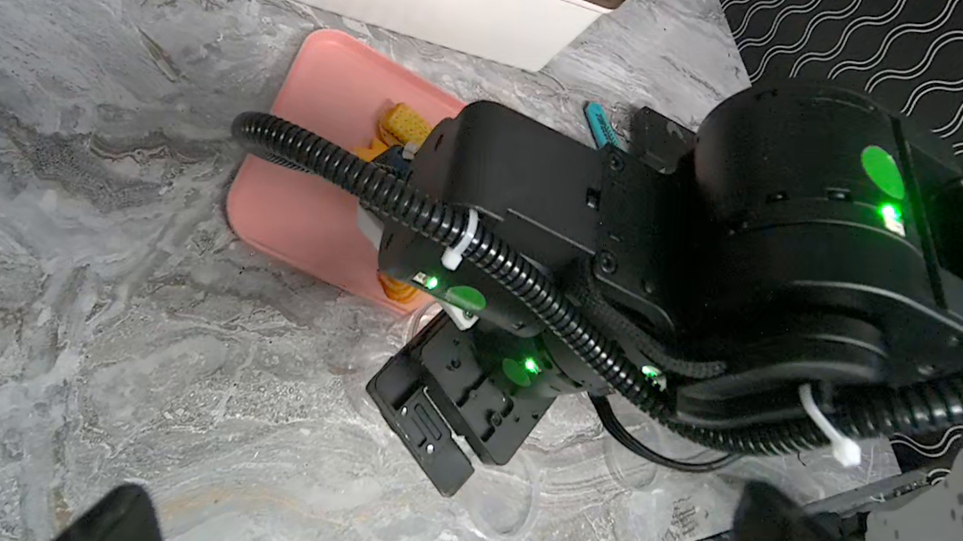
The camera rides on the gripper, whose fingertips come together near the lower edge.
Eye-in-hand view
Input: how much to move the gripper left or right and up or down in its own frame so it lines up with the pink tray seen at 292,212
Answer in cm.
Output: 12.4 cm to the left and 14.5 cm down.
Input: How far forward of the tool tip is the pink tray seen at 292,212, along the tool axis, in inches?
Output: 14.0 in.
